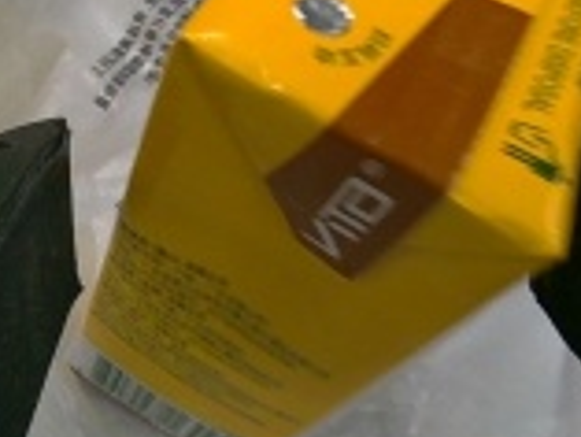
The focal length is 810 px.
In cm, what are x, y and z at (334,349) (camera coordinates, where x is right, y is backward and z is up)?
(0.5, -10.2, -1.6)

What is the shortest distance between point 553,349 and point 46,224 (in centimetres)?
14.1

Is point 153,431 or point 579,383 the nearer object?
point 153,431

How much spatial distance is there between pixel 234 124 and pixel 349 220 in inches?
0.59

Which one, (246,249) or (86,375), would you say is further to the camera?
(86,375)

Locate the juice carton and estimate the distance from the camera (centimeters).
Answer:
(357,101), 7.4 centimeters

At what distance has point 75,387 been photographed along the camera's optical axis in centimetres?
15.8

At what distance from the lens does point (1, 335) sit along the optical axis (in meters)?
0.08

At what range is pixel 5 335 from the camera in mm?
78

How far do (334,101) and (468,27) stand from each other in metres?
0.02

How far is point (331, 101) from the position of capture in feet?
0.24

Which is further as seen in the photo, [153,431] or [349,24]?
[153,431]

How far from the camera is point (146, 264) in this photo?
4.17 inches

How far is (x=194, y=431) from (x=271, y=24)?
0.09 metres

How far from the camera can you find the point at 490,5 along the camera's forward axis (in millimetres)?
83

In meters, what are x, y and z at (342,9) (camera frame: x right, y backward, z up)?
(0.005, -0.078, 0.020)

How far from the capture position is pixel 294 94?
0.236ft

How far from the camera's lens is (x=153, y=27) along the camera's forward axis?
203mm
